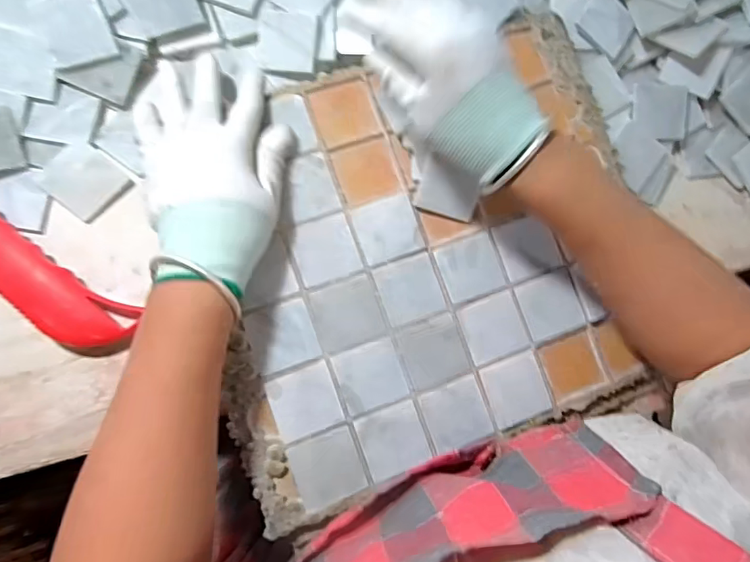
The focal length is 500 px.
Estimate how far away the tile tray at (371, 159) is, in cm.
40.5
